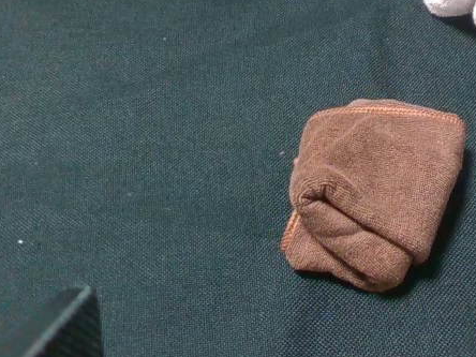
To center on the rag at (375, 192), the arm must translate right.
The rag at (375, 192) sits 36 cm from the camera.
